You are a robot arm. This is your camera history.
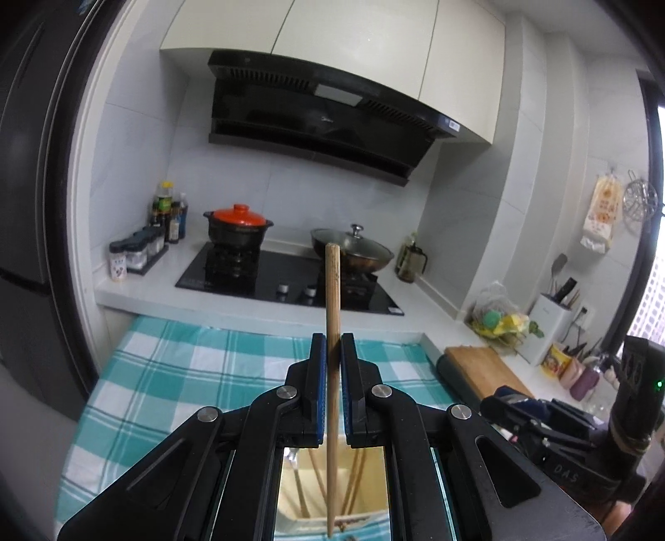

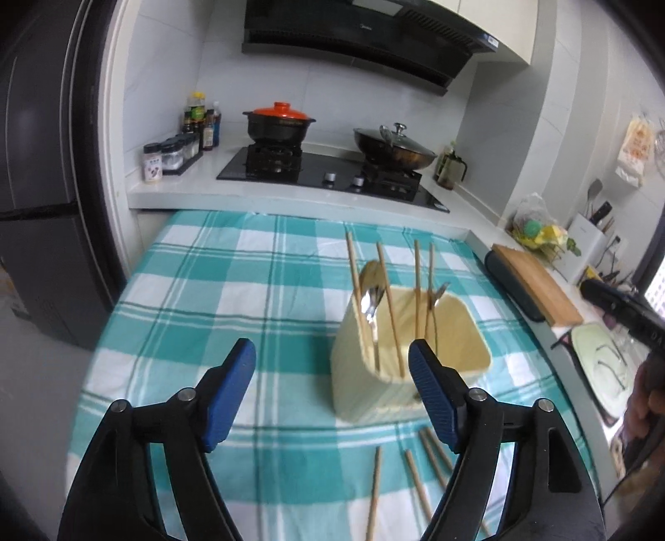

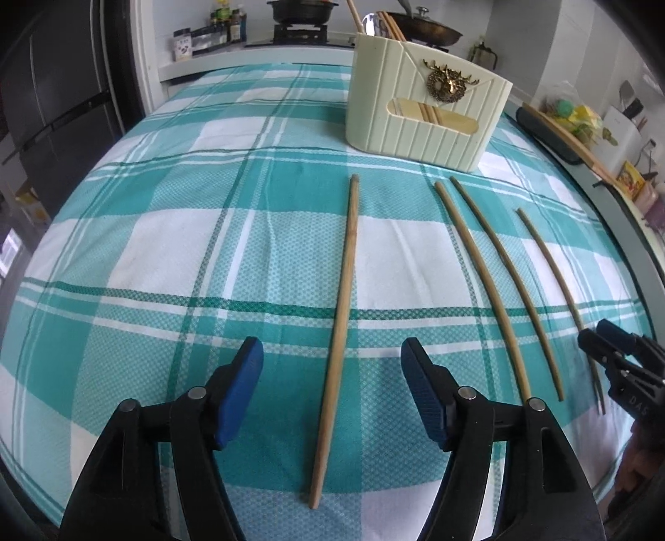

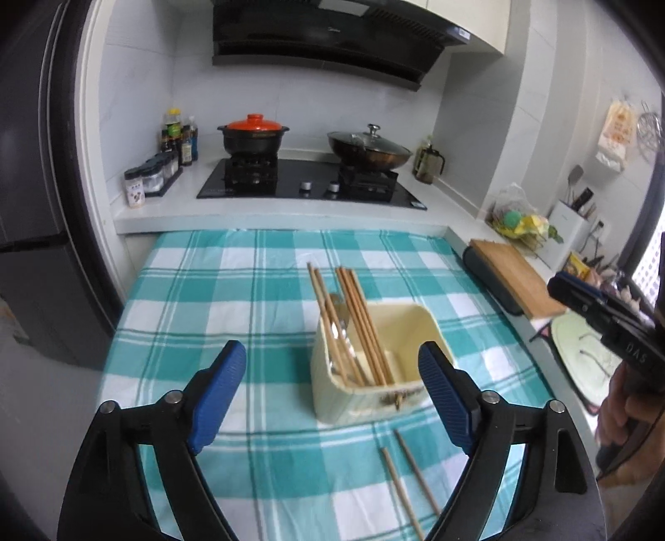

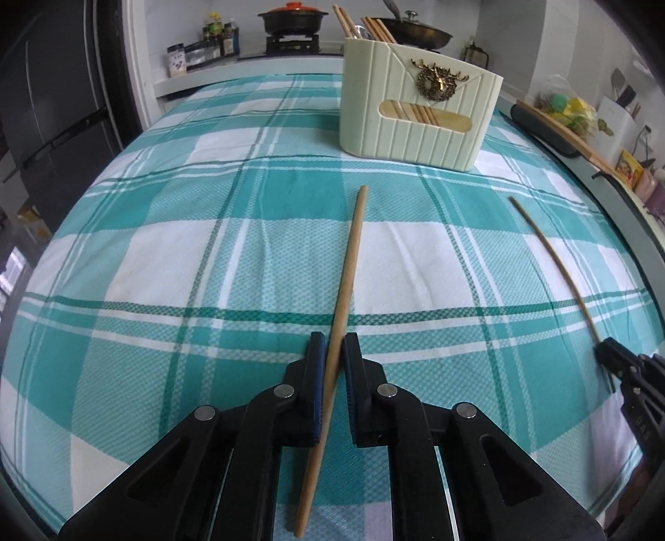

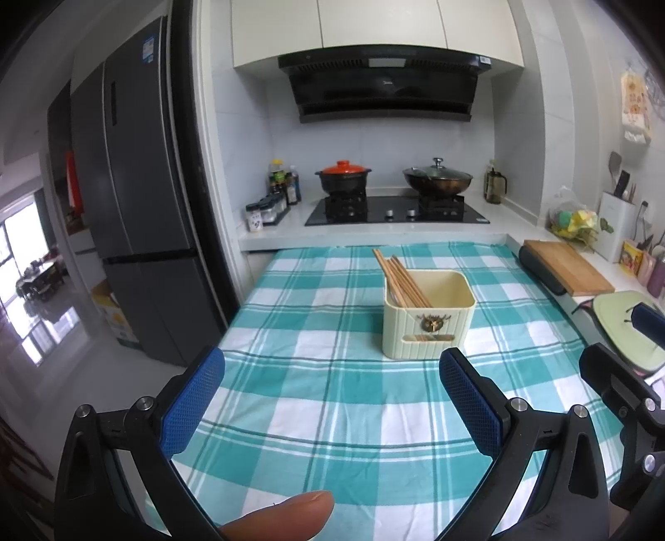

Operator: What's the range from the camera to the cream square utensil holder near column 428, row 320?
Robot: 15.6 inches from the camera.
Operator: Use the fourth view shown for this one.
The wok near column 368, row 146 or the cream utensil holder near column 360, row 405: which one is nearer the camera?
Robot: The cream utensil holder is closer to the camera.
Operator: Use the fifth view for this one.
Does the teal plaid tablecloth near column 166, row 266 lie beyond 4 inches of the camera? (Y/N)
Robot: Y
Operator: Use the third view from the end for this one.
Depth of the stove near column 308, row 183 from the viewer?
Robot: Estimated at 29.3 inches.
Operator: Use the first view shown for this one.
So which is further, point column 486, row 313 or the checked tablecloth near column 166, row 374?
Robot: Point column 486, row 313.
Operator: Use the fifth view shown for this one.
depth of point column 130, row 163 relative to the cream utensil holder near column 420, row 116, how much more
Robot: That's about 1.8 inches.
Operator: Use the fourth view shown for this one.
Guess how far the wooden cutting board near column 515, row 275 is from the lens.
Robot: 22.5 inches or so.
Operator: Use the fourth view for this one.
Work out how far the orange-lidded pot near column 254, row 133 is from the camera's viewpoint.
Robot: Maybe 27.1 inches.
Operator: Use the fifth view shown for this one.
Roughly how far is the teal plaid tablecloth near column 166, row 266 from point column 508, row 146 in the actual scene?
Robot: I get 20.8 inches.
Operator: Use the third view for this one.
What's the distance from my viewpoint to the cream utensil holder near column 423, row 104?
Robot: About 7.5 inches.
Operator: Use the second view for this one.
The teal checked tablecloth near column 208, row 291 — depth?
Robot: It's 15.7 inches away.
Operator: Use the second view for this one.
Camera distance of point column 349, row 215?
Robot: About 26.0 inches from the camera.
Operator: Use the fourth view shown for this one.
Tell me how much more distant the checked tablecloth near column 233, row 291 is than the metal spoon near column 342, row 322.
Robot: 5.7 inches more distance.
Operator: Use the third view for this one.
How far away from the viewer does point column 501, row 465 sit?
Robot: 3.6 inches from the camera.
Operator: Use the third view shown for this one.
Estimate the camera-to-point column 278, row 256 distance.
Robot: 6.2 inches or so.
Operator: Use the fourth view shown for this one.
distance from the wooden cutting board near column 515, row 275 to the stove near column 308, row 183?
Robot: That's roughly 26.1 inches.
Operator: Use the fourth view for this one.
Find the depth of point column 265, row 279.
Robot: 20.7 inches.
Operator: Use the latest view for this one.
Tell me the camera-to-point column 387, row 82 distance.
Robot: It's 35.6 inches away.
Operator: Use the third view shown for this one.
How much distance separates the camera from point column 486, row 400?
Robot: Estimated at 2.6 inches.
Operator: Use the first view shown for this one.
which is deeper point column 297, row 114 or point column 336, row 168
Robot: The more distant is point column 336, row 168.
